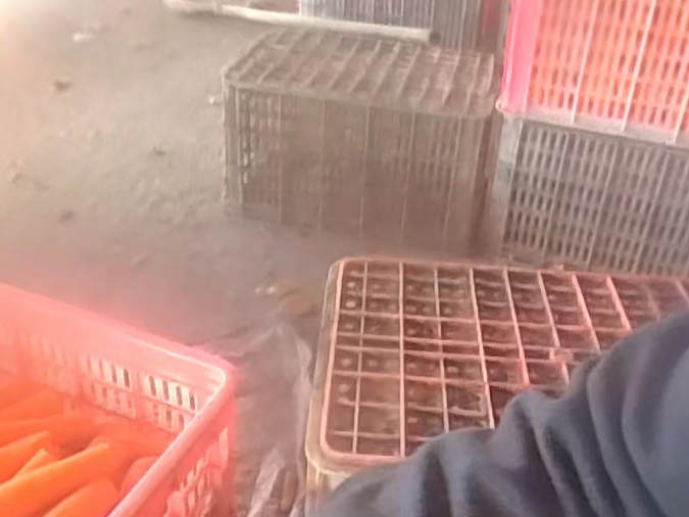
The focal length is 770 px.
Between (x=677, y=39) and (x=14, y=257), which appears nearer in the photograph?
(x=677, y=39)

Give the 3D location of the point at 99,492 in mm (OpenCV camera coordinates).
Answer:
(-219, 210, 697)

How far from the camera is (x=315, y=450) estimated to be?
689 millimetres

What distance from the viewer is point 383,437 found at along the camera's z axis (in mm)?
694

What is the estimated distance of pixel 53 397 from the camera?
2.833ft

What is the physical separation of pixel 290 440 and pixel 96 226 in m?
0.604

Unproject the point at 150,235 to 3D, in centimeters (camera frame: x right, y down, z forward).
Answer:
(-35.4, -4.2, 142.2)

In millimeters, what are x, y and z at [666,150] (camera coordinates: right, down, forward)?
(509, -170, 1213)

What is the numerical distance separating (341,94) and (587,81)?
0.401m

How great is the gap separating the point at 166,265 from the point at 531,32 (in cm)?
72.1

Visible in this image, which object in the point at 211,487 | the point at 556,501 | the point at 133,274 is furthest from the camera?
the point at 133,274

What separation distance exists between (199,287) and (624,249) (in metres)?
0.742

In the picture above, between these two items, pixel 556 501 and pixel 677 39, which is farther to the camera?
pixel 677 39

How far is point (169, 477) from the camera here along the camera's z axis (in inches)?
25.48

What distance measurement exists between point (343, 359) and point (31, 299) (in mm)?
337

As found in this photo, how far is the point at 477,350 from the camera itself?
0.800 meters

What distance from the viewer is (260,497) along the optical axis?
1008 millimetres

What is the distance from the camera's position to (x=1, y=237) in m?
1.422

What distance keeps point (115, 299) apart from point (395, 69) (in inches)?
26.18

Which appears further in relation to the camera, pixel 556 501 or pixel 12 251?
pixel 12 251

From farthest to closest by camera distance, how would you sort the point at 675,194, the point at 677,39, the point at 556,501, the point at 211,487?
the point at 675,194 → the point at 677,39 → the point at 211,487 → the point at 556,501

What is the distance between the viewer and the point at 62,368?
844mm

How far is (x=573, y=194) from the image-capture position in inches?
52.09
